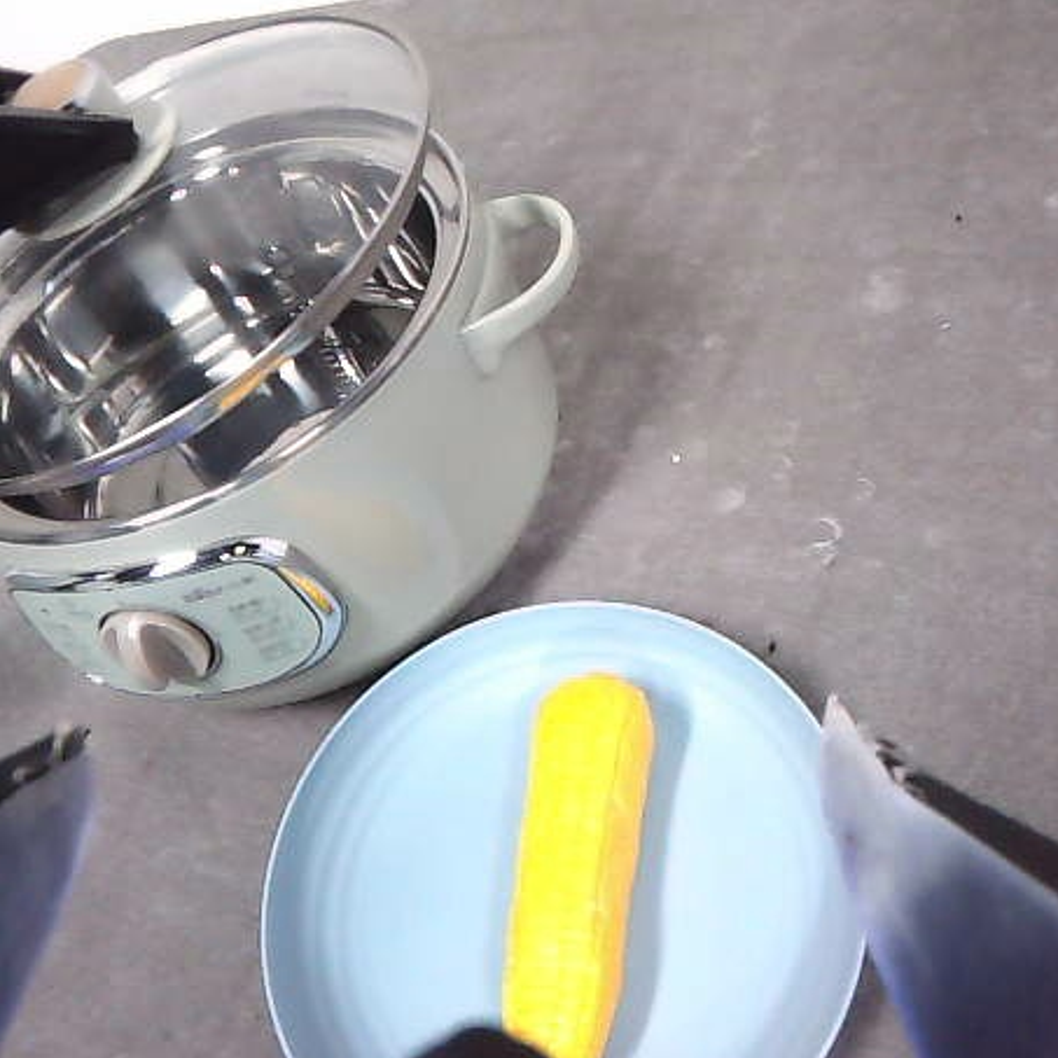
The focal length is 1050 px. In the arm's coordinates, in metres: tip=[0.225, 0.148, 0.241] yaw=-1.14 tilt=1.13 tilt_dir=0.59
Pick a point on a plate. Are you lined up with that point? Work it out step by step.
Plate: pixel (398, 884)
Where the gripper would land if lowered vertically: below the image
Error right in the image ≈ -0.093 m
Error up in the image ≈ 0.092 m
Image right, in the arm's axes = (cos(yaw), sin(yaw)) = (cos(-1.14), sin(-1.14)) = (0.418, -0.909)
Image up, in the arm's axes = (-sin(yaw), cos(yaw)) = (0.909, 0.418)
Move = error right × image right + error up × image up = -0.093 × (0.418, -0.909) + 0.092 × (0.909, 0.418) = (0.045, 0.123) m
Goal = tip + move = (0.225, 0.148) + (0.045, 0.123) = (0.270, 0.271) m
Length of the move = √(0.045² + 0.123²) = 0.131 m
Lined up (within 0.02 m)? 0.131 ≥ 0.02, so no
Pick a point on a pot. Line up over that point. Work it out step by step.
Pot: pixel (332, 512)
Where the gripper would land if lowered vertically: below the image
Error right in the image ≈ -0.085 m
Error up in the image ≈ 0.178 m
Image right, in the arm's axes = (cos(yaw), sin(yaw)) = (cos(-1.14), sin(-1.14)) = (0.418, -0.909)
Image up, in the arm's axes = (-sin(yaw), cos(yaw)) = (0.909, 0.418)
Move = error right × image right + error up × image up = -0.085 × (0.418, -0.909) + 0.178 × (0.909, 0.418) = (0.126, 0.152) m
Goal = tip + move = (0.225, 0.148) + (0.126, 0.152) = (0.351, 0.300) m
Length of the move = √(0.126² + 0.152²) = 0.197 m
Lined up already (within 0.02 m)? 0.197 ≥ 0.02, so no
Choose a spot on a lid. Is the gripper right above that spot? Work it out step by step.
Lid: pixel (169, 253)
Where the gripper would land if lowered vertically: below the image
Error right in the image ≈ -0.172 m
Error up in the image ≈ 0.345 m
Image right, in the arm's axes = (cos(yaw), sin(yaw)) = (cos(-1.14), sin(-1.14)) = (0.418, -0.909)
Image up, in the arm's axes = (-sin(yaw), cos(yaw)) = (0.909, 0.418)
Move = error right × image right + error up × image up = -0.172 × (0.418, -0.909) + 0.345 × (0.909, 0.418) = (0.242, 0.301) m
Goal = tip + move = (0.225, 0.148) + (0.242, 0.301) = (0.467, 0.449) m
Length of the move = √(0.242² + 0.301²) = 0.386 m
Lined up (within 0.02 m)? 0.386 ≥ 0.02, so no
